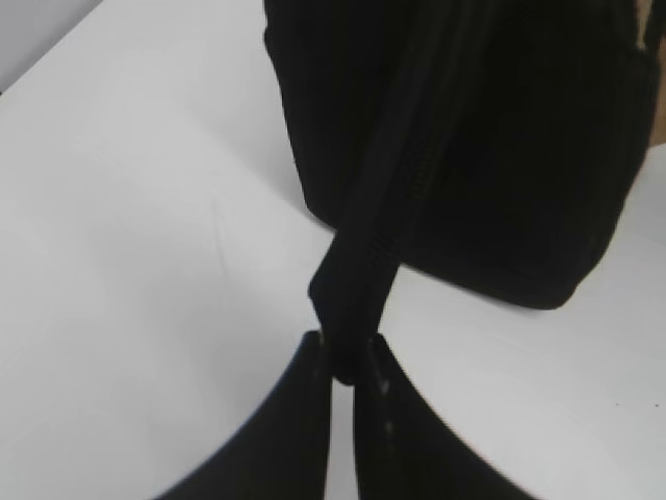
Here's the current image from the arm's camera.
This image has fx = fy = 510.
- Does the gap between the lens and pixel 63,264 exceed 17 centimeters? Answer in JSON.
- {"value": true}
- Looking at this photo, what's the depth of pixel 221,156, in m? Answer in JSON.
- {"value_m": 0.338}
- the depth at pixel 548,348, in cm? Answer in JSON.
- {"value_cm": 26.2}
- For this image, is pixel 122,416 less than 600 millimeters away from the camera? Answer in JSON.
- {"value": true}
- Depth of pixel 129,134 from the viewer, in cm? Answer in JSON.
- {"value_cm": 35.6}
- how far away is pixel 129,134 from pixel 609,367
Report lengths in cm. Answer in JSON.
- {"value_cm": 32.5}
